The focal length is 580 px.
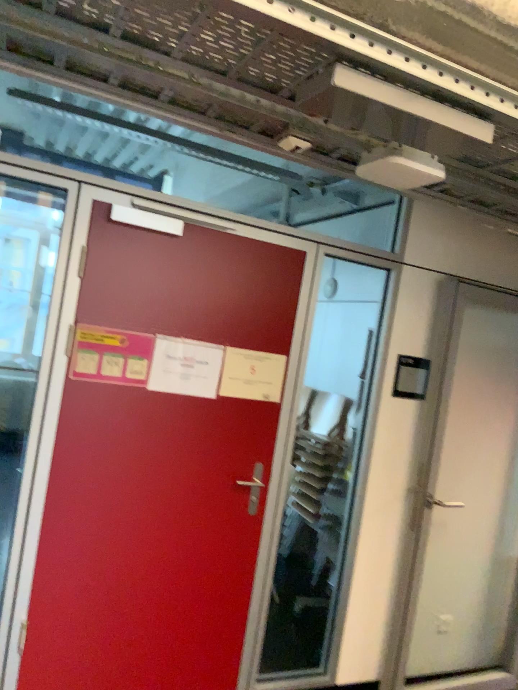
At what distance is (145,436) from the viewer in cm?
231

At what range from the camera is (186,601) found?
2.42 metres

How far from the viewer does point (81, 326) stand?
219 centimetres

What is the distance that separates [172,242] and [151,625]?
1.57m

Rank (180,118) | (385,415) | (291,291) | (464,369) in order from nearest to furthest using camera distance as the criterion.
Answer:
1. (180,118)
2. (291,291)
3. (385,415)
4. (464,369)

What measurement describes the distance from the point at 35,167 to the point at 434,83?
146cm

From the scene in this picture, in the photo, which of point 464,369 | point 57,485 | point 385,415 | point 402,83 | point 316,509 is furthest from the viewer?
point 316,509

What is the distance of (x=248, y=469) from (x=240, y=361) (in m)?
0.48

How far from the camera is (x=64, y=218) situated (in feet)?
7.07

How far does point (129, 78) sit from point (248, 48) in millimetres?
424

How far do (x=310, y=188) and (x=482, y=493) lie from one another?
2.32m

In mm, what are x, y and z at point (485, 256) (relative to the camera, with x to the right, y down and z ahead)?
(1168, -418, 2957)

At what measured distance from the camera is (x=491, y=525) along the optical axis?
3.10 metres

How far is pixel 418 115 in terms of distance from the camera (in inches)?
53.3

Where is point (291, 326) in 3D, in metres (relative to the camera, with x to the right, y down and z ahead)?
(0.15, -0.05, 2.55)

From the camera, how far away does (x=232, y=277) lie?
2.43m

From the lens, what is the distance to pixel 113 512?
2.27 meters

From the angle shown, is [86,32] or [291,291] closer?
[86,32]

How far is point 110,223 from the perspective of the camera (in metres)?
2.21

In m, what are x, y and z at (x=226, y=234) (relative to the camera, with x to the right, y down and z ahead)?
(-0.13, -0.43, 2.40)

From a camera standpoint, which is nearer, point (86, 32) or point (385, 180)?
point (86, 32)

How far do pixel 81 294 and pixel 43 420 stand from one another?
19.4 inches

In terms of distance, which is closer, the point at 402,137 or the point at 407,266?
the point at 402,137
